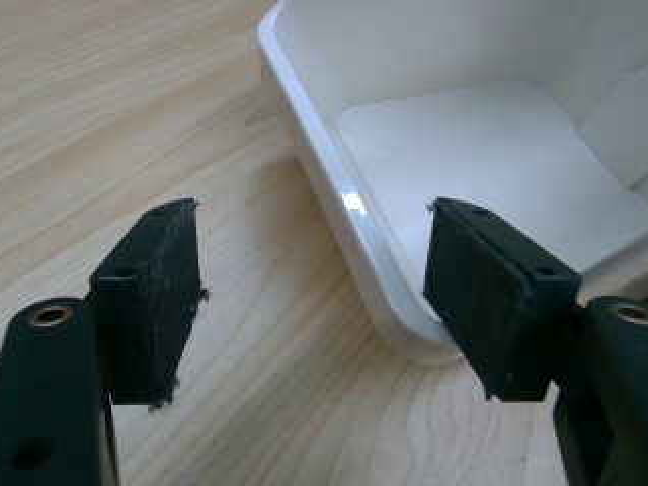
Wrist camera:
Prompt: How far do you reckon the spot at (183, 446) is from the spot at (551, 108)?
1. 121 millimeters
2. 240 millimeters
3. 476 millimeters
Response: 2.

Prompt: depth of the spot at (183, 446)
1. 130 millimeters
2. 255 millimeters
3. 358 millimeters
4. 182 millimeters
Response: 1.

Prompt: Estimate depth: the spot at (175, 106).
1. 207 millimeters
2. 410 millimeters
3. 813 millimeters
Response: 1.

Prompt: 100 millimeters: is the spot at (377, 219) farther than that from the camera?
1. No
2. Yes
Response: 2.

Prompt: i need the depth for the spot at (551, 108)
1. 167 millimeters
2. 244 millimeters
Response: 2.

